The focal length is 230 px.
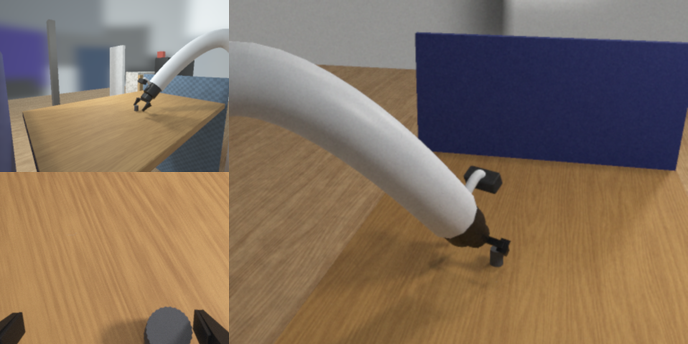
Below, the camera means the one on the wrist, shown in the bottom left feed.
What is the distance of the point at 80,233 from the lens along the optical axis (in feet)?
0.546

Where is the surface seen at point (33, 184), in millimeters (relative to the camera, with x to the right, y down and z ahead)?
(-65, -60, 189)

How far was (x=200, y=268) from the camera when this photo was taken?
5.83 inches

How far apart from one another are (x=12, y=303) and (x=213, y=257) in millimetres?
135

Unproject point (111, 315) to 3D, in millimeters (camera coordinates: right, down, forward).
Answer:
(-2, 35, 140)

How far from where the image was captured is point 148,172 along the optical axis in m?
0.187

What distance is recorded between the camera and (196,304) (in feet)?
0.455

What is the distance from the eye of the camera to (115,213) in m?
0.172

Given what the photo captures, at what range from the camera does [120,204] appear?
175 millimetres

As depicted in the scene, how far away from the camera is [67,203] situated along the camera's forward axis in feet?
0.587

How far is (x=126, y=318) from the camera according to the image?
0.139 metres

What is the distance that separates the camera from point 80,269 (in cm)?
15.4

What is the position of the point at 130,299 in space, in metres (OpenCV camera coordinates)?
(0.010, 0.026, 0.143)
